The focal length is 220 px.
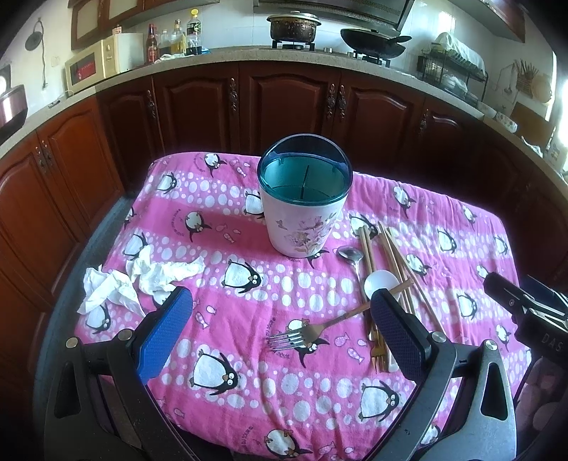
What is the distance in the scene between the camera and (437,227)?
1.177 feet

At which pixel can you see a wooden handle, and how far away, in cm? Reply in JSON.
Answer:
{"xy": [349, 313], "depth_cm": 25.7}

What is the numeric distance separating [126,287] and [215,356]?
14.7 cm

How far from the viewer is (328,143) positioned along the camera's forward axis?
0.929ft

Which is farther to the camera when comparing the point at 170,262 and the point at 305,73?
the point at 305,73

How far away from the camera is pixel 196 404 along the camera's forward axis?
6.58 inches

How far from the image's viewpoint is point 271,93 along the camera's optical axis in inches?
29.56

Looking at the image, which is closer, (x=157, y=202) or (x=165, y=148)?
(x=157, y=202)

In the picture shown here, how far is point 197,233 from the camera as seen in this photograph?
1.102ft

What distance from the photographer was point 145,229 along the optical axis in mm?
327

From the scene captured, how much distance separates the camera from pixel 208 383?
186 millimetres

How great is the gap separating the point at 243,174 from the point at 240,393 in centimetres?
35.7

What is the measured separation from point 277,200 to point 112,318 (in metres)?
0.277

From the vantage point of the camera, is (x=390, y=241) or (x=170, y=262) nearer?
(x=170, y=262)

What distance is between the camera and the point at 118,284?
235 millimetres

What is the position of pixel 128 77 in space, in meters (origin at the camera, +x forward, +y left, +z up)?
(0.624, 0.700, 0.709)

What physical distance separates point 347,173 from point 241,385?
0.283 metres

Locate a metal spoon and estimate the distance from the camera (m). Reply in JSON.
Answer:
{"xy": [349, 255], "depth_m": 0.326}

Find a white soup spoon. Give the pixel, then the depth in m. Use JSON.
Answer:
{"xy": [381, 282], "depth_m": 0.280}

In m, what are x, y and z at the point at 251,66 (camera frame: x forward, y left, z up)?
(0.666, 0.114, 0.641)

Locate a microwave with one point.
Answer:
(96, 66)
